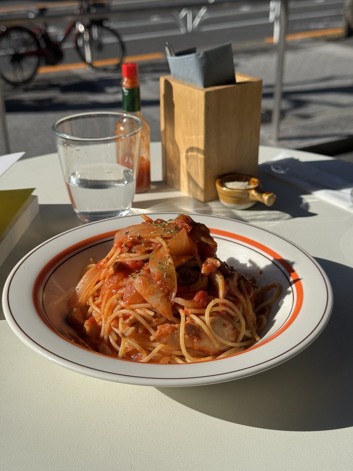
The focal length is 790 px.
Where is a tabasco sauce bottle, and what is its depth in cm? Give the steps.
Pixel: (135, 110)
Edge pixels: (127, 62), (148, 189)
Apparent size = √((148 - 127)² + (189 - 62)²) = 129 px
Actual size ≈ 13.4 cm
Distance from the camera = focal length · actual size / apparent size = 790 · 13.4 / 129 = 82.1 cm
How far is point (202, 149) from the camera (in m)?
0.818
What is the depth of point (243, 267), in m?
0.694
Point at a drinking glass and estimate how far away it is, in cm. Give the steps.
Pixel: (100, 161)
Edge pixels: (97, 112), (102, 218)
Apparent size = √((102 - 97)² + (218 - 112)²) = 106 px
Actual size ≈ 10.7 cm
Distance from the camera = focal length · actual size / apparent size = 790 · 10.7 / 106 = 79.7 cm
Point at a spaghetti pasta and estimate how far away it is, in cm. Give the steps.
Pixel: (167, 297)
Edge pixels: (73, 293), (272, 301)
Apparent size = √((272 - 73)² + (301 - 293)²) = 199 px
Actual size ≈ 16.1 cm
Distance from the camera = focal length · actual size / apparent size = 790 · 16.1 / 199 = 63.9 cm
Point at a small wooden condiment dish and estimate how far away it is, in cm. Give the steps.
Pixel: (242, 193)
Edge pixels: (215, 187), (275, 198)
Apparent size = √((275 - 215)² + (198 - 187)²) = 61 px
Actual size ≈ 6.3 cm
Distance from the camera = focal length · actual size / apparent size = 790 · 6.3 / 61 = 81.6 cm
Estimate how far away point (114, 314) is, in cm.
63.6
